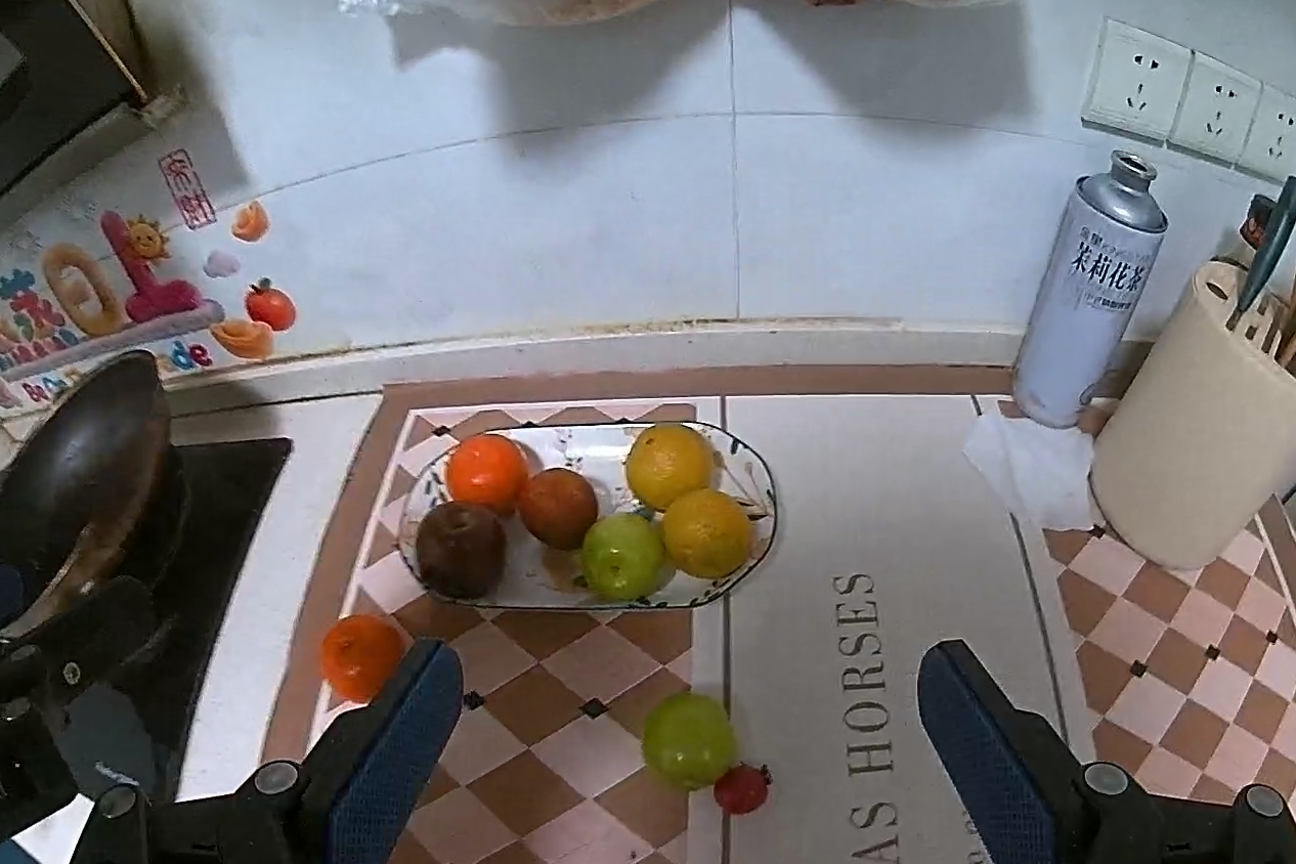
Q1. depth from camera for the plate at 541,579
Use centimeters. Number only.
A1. 43.2

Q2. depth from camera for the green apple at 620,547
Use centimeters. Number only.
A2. 38.5

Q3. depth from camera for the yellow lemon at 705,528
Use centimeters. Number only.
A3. 39.0

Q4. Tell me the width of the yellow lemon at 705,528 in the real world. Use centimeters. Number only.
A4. 5.4

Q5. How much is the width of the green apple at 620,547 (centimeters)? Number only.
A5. 5.2

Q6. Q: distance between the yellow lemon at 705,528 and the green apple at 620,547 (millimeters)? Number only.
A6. 53

